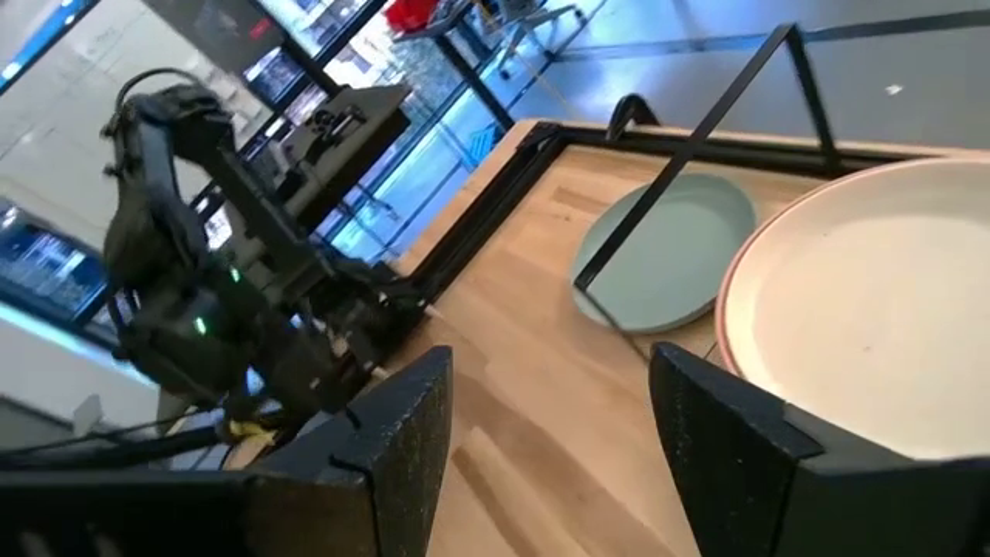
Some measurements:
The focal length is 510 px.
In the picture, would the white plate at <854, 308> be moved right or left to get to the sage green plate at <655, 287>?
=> Left
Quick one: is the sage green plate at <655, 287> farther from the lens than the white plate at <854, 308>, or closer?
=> Farther
